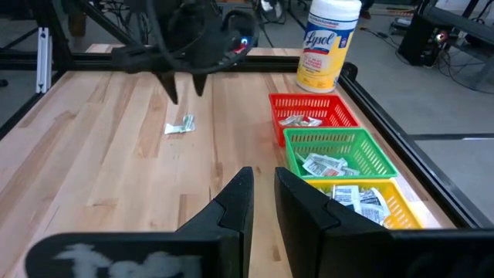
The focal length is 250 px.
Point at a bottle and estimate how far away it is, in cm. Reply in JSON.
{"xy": [333, 15], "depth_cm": 52.7}
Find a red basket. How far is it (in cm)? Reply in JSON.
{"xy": [325, 107], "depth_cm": 54.2}
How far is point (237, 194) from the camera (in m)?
0.077
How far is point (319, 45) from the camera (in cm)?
57.4
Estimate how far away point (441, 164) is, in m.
1.832
